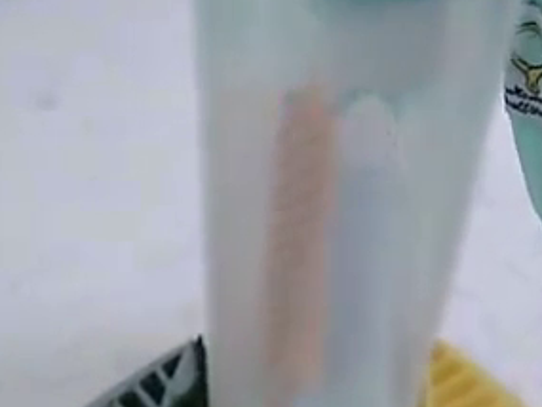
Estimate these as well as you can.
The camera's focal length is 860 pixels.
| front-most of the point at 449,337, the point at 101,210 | The point at 449,337 |
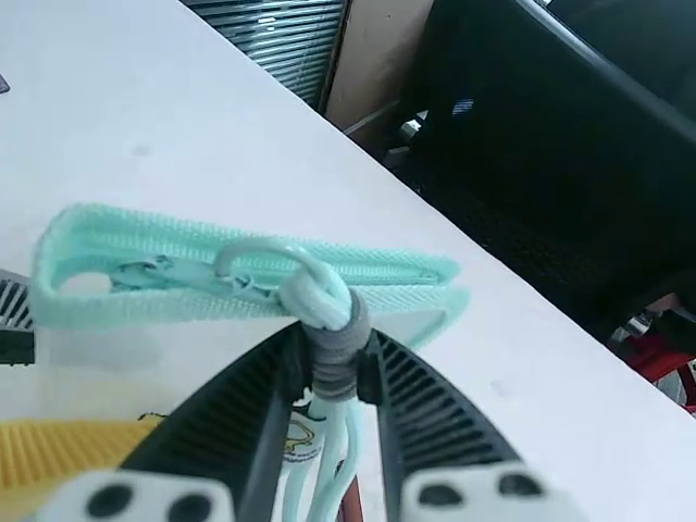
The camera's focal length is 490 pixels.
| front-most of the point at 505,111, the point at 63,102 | The point at 63,102 |
